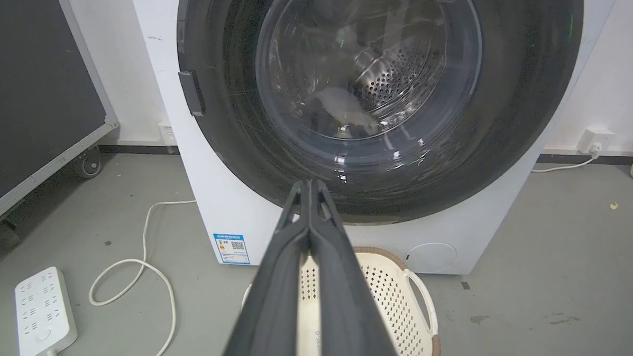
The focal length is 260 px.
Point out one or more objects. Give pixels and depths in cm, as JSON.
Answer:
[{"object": "steel drum", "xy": [393, 72], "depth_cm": 39.0}]

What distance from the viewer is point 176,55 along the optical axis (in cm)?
34.6

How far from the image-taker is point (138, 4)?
0.311m

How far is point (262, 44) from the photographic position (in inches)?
13.75

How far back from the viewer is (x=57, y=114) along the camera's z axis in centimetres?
79.5

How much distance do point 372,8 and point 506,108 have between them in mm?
218

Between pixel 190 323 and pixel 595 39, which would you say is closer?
pixel 595 39

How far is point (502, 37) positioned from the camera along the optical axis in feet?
0.949

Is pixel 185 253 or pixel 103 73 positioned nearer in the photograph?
pixel 185 253

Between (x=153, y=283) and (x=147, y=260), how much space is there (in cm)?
8.9

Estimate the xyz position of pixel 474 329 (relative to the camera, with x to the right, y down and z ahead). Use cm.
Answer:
(33.4, 32.3, 54.1)

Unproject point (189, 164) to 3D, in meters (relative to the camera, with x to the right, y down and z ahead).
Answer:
(-0.229, -0.024, 0.459)

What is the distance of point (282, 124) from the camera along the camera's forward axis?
1.385ft

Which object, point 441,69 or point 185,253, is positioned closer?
point 441,69

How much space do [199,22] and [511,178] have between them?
0.531 m

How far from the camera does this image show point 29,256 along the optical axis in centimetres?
69.6

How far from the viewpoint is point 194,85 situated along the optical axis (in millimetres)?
336

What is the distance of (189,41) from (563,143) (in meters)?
1.297
